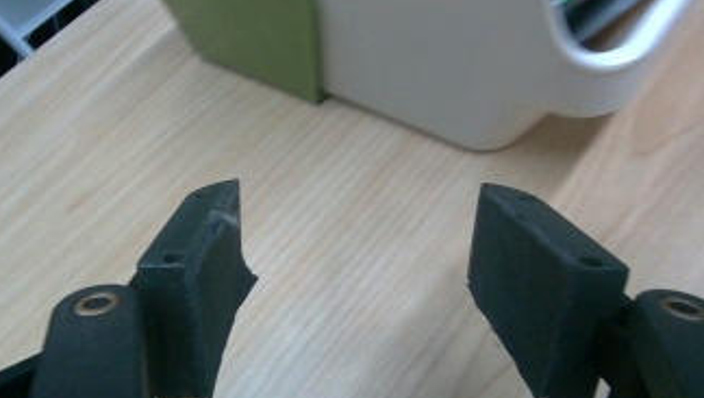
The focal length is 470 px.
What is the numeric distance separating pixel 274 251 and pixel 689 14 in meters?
0.198

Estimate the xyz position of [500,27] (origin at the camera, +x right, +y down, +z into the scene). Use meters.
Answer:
(0.040, -0.047, 0.133)

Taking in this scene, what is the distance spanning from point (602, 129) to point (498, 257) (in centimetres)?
11.4

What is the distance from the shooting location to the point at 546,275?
3.18 inches

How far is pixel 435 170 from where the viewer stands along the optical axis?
0.195 meters

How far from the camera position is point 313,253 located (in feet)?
0.621

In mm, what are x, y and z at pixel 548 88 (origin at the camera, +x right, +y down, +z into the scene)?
(55, -31, 138)

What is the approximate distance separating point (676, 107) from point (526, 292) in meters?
0.137

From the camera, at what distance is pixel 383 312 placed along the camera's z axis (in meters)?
0.166

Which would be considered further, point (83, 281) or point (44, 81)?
point (44, 81)

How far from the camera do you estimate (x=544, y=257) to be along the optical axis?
81 millimetres

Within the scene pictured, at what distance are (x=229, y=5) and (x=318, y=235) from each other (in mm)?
120

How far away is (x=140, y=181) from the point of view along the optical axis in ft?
0.828

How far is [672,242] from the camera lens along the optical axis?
6.03 inches

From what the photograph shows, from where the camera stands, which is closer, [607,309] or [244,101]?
[607,309]

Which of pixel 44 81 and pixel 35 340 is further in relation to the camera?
pixel 44 81

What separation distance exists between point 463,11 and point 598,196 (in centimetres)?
8.1

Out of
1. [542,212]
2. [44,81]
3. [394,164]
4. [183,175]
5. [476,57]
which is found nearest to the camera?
[542,212]

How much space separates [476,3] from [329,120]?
0.367 feet

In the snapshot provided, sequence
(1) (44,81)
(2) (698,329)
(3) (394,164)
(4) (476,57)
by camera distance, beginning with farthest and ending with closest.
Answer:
(1) (44,81) > (3) (394,164) > (4) (476,57) > (2) (698,329)

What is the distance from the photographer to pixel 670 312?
0.225 feet

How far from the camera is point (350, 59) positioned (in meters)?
0.197

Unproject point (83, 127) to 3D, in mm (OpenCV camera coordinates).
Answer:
(-182, -49, 306)
